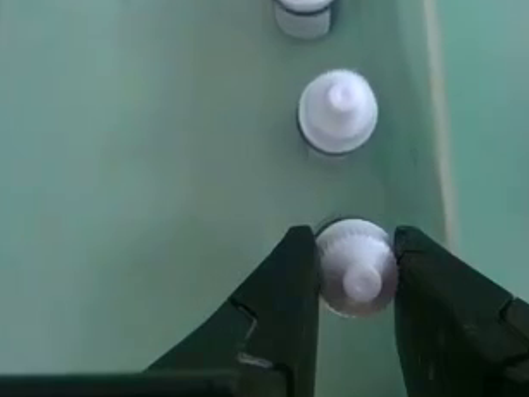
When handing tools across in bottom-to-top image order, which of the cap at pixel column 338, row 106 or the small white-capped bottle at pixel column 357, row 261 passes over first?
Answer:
the small white-capped bottle
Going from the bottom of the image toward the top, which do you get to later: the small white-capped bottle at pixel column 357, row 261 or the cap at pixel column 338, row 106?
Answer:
the cap
